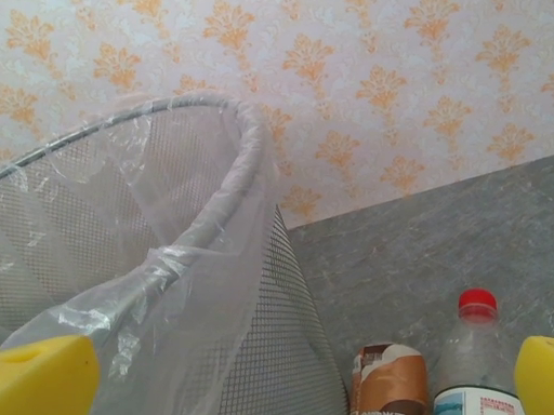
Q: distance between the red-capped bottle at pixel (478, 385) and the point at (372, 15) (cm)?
Best guess: 37.1 cm.
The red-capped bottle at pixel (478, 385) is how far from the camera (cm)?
About 28.7 cm.
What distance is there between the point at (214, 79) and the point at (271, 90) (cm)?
About 6.7 cm apart.
